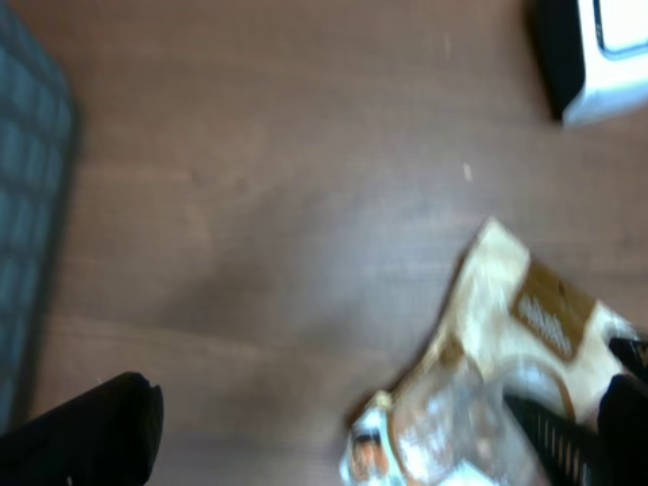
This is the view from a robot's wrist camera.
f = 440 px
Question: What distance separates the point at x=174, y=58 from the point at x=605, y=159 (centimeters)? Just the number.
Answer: 37.3

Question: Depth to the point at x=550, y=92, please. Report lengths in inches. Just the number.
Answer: 14.4

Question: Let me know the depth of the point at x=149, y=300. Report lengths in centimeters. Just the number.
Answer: 34.3

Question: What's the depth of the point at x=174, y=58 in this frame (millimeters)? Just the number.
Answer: 366

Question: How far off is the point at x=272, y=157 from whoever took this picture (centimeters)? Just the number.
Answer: 35.7

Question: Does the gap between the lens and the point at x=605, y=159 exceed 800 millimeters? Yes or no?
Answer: no

